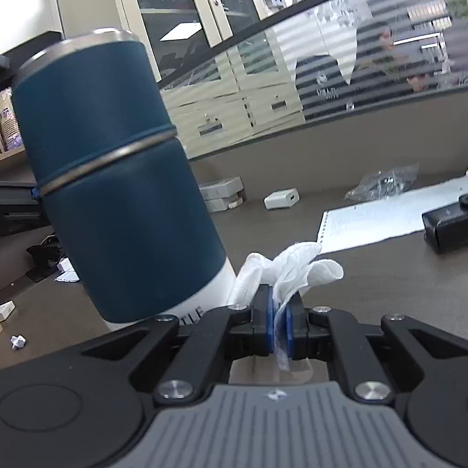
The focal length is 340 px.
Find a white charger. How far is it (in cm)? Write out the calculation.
Pixel: (282, 199)
Endpoints: (264, 202), (299, 196)
Size in pixels = √((299 − 264)² + (202 − 196)²) = 36 px
Physical size ≈ 6.4 cm
Distance from the camera = focal length × physical size / size in pixels = 340 × 6.4 / 36 = 60.4 cm
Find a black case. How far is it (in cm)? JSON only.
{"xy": [465, 221], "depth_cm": 27.7}
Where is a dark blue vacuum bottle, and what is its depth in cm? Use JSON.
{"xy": [116, 182], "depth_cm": 10.3}
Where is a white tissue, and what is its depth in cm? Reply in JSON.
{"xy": [292, 272], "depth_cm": 12.4}
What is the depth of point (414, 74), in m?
0.46
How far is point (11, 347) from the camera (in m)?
0.38
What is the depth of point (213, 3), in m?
1.09
